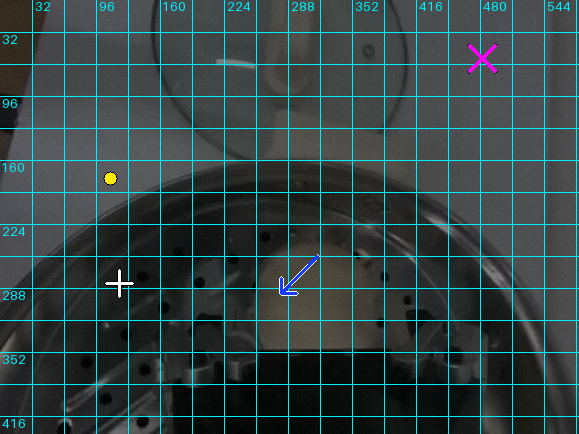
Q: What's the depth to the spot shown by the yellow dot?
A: It's roughly 38 cm from the lens.
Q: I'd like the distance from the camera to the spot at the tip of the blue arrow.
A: That's 24 cm.
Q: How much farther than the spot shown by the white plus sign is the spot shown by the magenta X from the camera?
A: 25 cm more distance.
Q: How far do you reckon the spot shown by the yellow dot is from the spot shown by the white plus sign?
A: It comes to 18 cm.
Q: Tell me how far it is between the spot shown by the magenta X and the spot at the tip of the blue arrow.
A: About 42 cm, straight-line.
